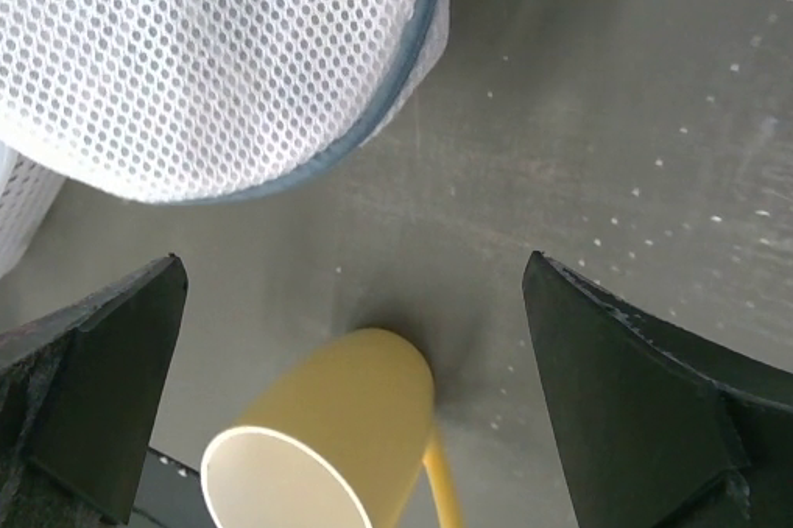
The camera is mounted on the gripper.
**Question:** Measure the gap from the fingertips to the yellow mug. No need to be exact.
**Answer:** 113 mm

